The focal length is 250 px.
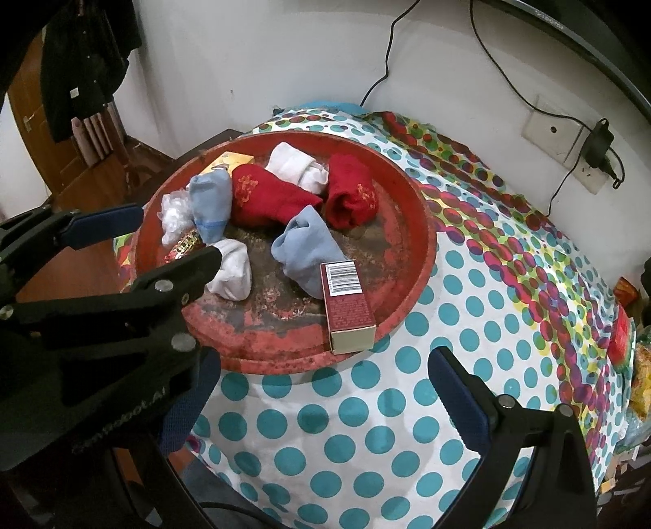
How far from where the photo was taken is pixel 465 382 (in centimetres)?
7.1

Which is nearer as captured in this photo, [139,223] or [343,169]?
[139,223]

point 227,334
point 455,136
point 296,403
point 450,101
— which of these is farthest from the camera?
point 455,136

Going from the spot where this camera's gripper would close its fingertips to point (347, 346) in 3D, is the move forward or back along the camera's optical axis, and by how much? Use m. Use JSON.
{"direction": "forward", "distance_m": 0.027}

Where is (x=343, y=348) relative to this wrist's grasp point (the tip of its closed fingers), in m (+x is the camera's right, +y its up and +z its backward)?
(0.011, -0.010, -0.028)

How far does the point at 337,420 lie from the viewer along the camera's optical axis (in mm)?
174

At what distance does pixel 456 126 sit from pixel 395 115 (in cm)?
11.0

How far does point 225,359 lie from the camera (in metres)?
0.16

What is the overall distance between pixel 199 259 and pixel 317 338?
133 millimetres

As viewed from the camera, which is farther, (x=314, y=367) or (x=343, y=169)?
(x=343, y=169)

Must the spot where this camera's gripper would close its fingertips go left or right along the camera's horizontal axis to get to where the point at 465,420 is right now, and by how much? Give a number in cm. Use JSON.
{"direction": "right", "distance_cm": 4.7}

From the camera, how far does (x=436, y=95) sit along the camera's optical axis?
310 millimetres

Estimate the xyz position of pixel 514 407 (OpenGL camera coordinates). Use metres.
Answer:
(0.061, -0.042, -0.055)

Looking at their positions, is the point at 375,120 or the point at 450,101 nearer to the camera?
the point at 450,101

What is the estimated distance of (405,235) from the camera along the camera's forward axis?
0.894ft

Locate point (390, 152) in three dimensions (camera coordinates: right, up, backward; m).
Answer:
(0.105, 0.198, -0.356)

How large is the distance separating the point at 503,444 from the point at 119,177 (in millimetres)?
2028

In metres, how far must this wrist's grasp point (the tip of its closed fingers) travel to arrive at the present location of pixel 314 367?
0.04

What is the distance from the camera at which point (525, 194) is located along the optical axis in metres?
0.32

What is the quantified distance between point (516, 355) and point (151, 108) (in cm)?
174.2

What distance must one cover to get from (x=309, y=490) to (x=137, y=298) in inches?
7.22

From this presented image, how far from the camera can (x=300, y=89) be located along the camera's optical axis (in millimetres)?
452

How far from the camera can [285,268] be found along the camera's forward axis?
20.5 cm

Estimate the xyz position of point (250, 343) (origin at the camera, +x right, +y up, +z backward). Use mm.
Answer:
(-64, -57, -203)

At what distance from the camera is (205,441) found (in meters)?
0.16

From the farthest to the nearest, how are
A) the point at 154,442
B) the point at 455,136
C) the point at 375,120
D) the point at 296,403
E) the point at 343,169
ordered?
1. the point at 375,120
2. the point at 455,136
3. the point at 343,169
4. the point at 296,403
5. the point at 154,442

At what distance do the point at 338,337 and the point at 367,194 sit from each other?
15.9cm
